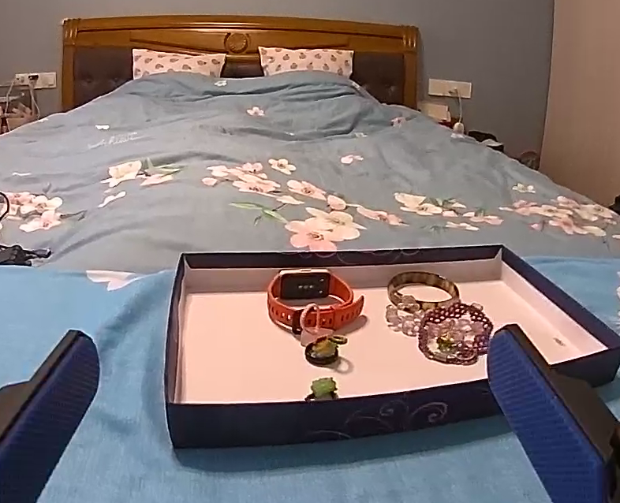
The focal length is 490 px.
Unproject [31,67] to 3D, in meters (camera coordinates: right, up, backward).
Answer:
(-1.488, 0.945, -2.141)

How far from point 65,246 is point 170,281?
0.331 meters

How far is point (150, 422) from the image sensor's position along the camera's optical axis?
24.7 centimetres

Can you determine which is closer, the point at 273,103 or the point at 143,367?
the point at 143,367

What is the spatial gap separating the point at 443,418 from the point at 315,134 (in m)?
1.470

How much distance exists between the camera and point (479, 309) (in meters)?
0.354

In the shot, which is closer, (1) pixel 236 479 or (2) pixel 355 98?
(1) pixel 236 479

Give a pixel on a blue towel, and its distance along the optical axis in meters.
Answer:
(145,484), 0.208 meters

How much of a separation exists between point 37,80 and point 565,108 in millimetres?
2878

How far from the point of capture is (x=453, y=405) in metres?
0.258

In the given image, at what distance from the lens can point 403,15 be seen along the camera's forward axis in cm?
225.5

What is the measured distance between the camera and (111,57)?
2.090 metres

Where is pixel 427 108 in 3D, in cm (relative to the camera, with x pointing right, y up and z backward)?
(63.1, 74.7, -244.7)

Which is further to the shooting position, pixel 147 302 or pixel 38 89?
pixel 38 89

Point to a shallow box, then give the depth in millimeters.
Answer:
(326, 421), 243 millimeters

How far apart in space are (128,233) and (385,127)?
1.425 metres

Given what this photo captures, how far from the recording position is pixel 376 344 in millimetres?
340

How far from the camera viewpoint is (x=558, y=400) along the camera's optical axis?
82 mm

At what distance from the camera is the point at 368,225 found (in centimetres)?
74.2
